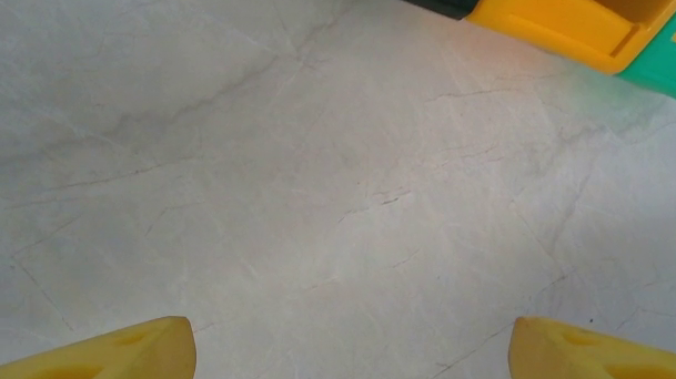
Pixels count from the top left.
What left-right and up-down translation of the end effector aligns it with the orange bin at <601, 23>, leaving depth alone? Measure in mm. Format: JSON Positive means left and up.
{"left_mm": -129, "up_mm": 46}

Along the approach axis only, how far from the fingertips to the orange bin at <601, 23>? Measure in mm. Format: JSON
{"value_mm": 165}

